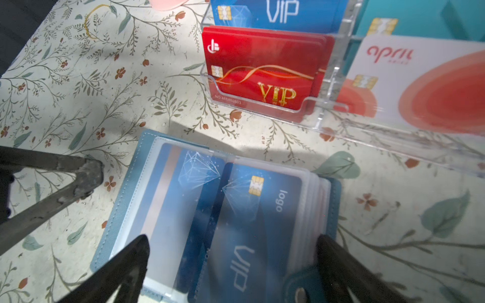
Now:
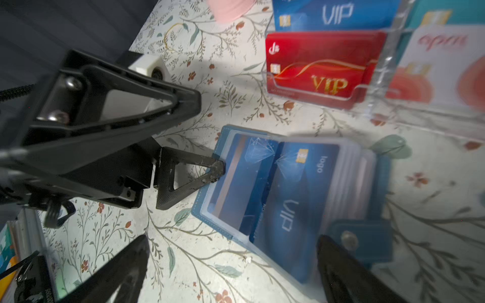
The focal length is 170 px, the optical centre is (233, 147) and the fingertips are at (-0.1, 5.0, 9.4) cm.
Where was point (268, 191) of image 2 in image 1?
[214, 230]
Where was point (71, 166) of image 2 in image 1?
out of view
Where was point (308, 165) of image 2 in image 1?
[264, 200]
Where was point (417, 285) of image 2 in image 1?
out of view
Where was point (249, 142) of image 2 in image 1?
[185, 158]
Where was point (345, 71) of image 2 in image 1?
[293, 79]
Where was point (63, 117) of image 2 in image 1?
out of view
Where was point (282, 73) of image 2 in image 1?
[225, 77]
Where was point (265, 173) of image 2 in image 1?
[208, 203]
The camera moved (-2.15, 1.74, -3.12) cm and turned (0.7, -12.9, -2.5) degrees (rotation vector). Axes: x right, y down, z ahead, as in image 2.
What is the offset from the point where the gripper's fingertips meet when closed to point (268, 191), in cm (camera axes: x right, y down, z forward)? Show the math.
Same point in image 1: (214, 230)
Lens distortion: small
Corrected for the turn = (214, 230) rotated by (-0.7, 12.9, 2.5) degrees = (249, 232)
Disparity in y = 232 - 191 = 41 px
Pixels from centre = 232 - 147 = 85 px
Depth = (focal length * move down - pixels from centre * move ahead) / disparity = (170 * 1.74 - 85 * (-3.12)) / 41 = (295.8 - (-265.2)) / 41 = 561 / 41 = 13.7 cm
Right of the camera ~ 2.8 cm
Down from the camera ~ 3.3 cm
Offset = (right, down, depth) - fingertips = (2.8, 3.3, 13.7) - (-0.1, 5.0, 9.4) = (2.9, -1.7, 4.3) cm
Is that point where the fingertips would close? no
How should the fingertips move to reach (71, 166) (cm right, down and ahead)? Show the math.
Same point in image 1: out of view, so can't triangulate
Depth ~ 8.4 cm
Right of the camera = (x - centre x) * depth / focal length = (71 - 233) * 8.4 / 170 = -8.0 cm
Down from the camera = (y - centre y) * depth / focal length = (166 - 147) * 8.4 / 170 = 0.9 cm
Offset = (right, down, depth) - fingertips = (-8.0, 0.9, 8.4) - (-0.1, 5.0, 9.4) = (-7.9, -4.1, -1.0) cm
Is that point where the fingertips would close? no
